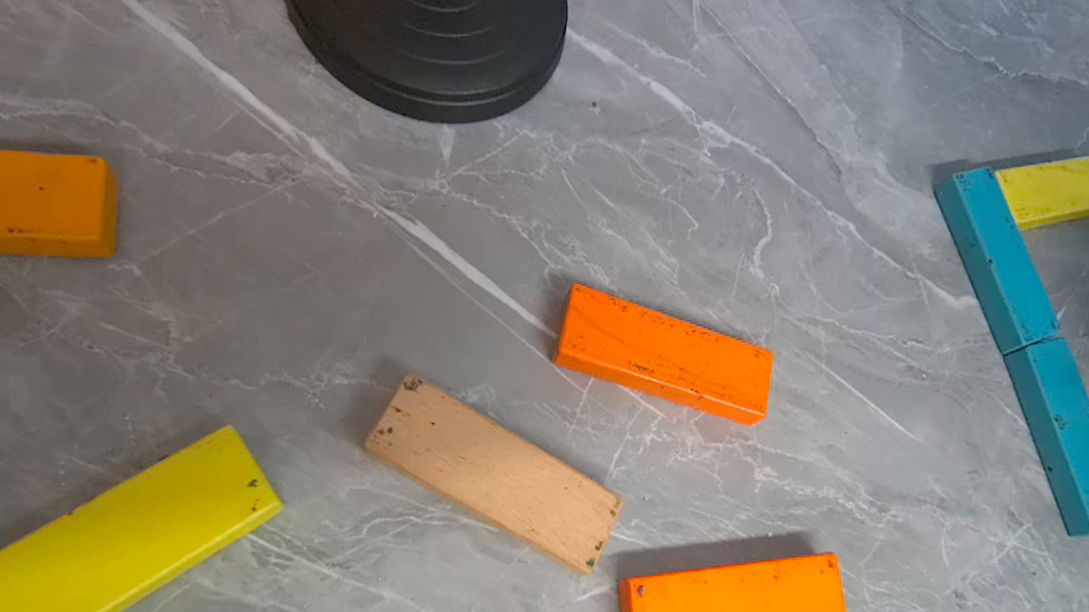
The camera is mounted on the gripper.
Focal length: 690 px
the orange block at (628, 345)_width - 3.1 cm.
the orange block at (628, 345) real-world length - 8.8 cm.
the yellow bar at (19, 606) camera distance - 19.1 cm.
